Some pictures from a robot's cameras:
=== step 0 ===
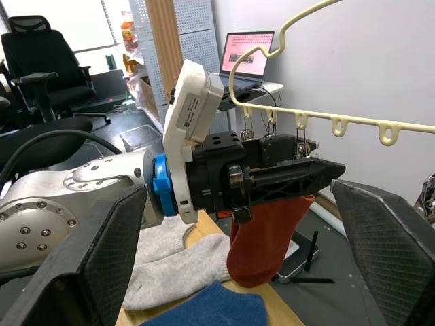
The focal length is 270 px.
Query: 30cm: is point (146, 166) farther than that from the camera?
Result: no
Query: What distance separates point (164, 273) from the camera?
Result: 40.4cm
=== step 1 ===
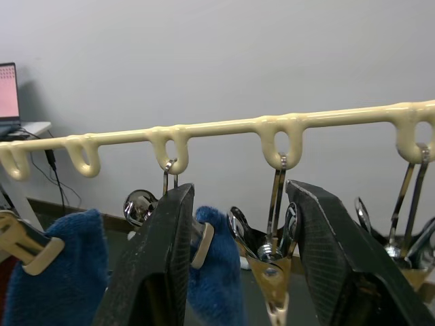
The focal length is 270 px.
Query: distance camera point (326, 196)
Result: 8.1cm
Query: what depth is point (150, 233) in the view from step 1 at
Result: 6.9cm
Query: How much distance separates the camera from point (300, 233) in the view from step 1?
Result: 9.1cm
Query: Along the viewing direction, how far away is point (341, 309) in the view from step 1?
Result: 6.4cm
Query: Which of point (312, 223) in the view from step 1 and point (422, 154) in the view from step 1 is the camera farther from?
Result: point (422, 154) in the view from step 1
